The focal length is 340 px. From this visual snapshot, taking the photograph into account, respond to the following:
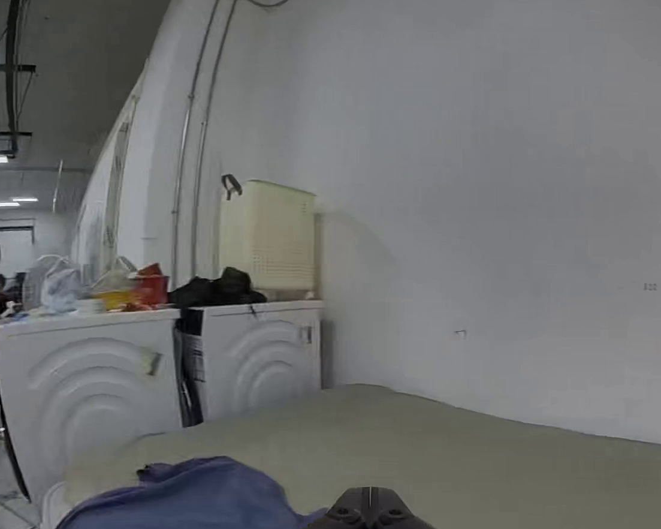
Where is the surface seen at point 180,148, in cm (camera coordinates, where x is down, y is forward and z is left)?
(-84.7, 222.0, 105.0)

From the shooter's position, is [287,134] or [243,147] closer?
[287,134]

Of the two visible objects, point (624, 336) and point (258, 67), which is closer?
point (624, 336)

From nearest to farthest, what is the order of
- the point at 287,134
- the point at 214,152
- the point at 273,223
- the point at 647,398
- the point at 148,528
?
1. the point at 148,528
2. the point at 647,398
3. the point at 273,223
4. the point at 287,134
5. the point at 214,152

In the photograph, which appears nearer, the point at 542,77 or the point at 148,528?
the point at 148,528

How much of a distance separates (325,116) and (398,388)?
142.3 cm

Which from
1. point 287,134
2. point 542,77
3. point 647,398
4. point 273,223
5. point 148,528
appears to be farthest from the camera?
point 287,134

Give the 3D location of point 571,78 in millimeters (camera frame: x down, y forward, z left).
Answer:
(-709, 897, -787)

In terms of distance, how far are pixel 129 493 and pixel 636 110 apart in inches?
65.78

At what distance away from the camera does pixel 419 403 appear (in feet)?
3.81

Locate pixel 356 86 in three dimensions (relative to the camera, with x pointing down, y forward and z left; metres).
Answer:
(-0.918, 1.623, -0.104)

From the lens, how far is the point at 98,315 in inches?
33.64

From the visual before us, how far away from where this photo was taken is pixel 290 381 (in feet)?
4.22

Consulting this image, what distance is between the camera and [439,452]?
2.403 ft

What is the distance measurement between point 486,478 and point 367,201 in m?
1.19

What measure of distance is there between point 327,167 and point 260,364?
3.339 ft

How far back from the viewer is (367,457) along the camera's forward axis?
71.4cm

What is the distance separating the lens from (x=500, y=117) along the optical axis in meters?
1.09

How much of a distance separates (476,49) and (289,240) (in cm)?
112.8

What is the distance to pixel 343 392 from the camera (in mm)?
1289

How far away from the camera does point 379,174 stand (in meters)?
1.46

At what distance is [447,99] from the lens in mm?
1248

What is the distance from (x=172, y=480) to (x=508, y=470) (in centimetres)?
75.1
